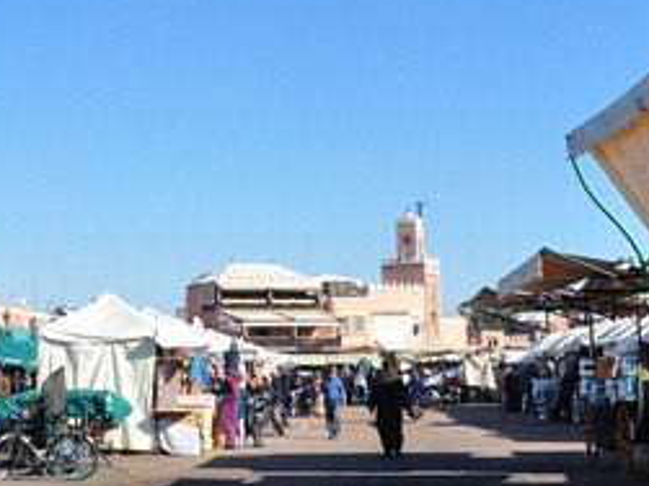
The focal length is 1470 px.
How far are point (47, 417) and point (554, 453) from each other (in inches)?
377

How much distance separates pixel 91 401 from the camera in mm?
22265

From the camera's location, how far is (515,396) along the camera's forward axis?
52699 mm

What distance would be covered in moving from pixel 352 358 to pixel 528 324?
33909 mm

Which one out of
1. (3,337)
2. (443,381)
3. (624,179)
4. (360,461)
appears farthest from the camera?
(443,381)

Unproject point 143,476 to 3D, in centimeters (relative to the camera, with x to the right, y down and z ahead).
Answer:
(-260, 338, 2103)

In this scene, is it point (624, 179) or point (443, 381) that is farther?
point (443, 381)

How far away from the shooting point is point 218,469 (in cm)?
2296

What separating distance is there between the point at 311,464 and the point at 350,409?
32861 mm

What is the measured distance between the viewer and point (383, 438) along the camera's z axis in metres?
25.0

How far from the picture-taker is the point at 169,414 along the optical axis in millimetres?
26960

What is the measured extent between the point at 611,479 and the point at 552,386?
2529cm

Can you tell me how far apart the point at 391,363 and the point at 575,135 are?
921 cm

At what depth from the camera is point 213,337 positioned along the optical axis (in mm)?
29257

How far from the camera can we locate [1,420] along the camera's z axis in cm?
2158

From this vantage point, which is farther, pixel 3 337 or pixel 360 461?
pixel 3 337

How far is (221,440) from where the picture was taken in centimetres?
2968

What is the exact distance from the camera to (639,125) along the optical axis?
46.8ft

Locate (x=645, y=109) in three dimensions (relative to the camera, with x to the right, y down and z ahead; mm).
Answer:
(2851, -1192, 13740)

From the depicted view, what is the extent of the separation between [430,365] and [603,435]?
53.0 meters

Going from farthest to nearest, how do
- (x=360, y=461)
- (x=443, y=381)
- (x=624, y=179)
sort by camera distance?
1. (x=443, y=381)
2. (x=360, y=461)
3. (x=624, y=179)

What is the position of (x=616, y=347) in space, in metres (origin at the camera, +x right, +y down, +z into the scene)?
(6.54, 2.38, 34.40)
